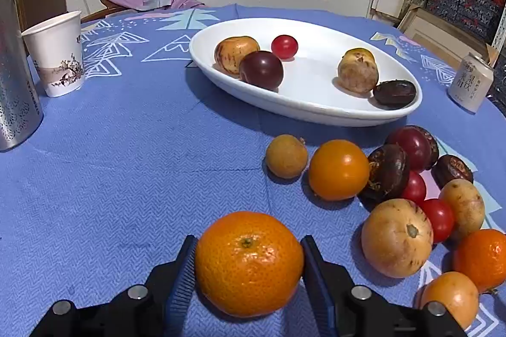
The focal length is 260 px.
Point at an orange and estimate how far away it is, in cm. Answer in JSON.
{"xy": [248, 259], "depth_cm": 9.4}
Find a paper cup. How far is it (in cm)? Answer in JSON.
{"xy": [53, 41], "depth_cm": 18.1}
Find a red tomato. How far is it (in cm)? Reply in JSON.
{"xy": [441, 215], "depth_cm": 13.4}
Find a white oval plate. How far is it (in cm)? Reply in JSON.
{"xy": [308, 93], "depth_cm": 24.0}
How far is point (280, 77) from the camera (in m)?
0.215
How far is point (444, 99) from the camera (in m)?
0.324
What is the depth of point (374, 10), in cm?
120.3
